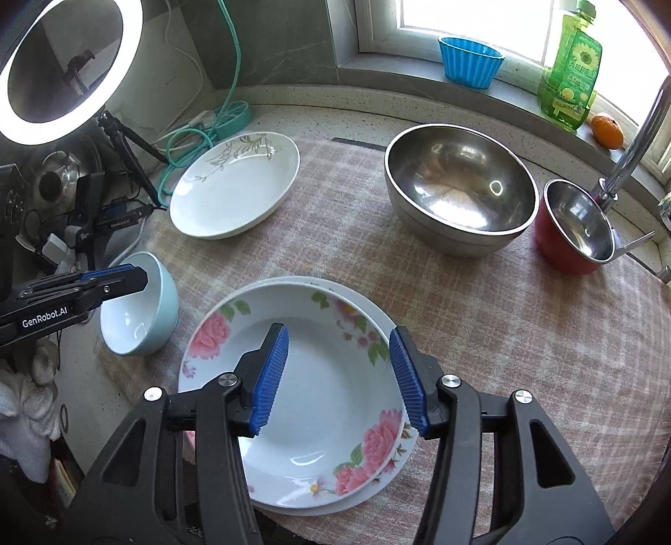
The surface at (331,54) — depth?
0.341 m.
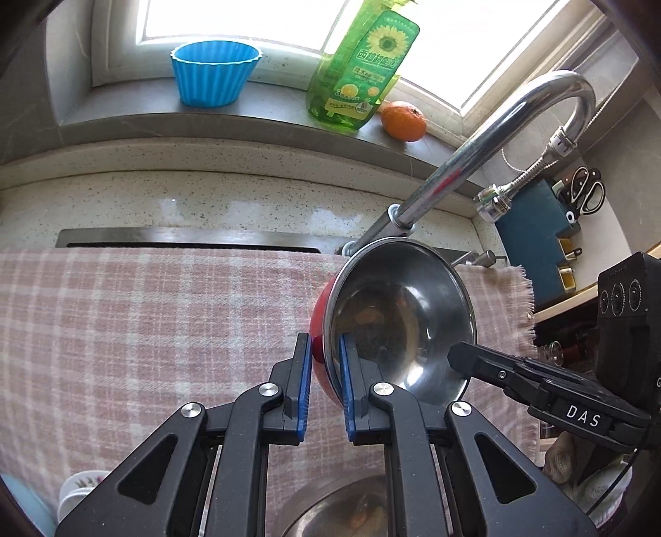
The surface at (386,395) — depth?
0.075 m.
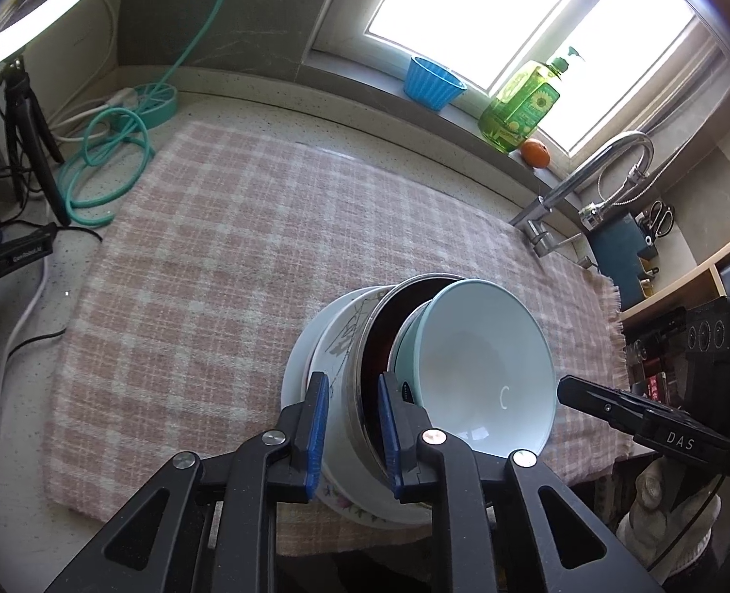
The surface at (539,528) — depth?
0.041 m.
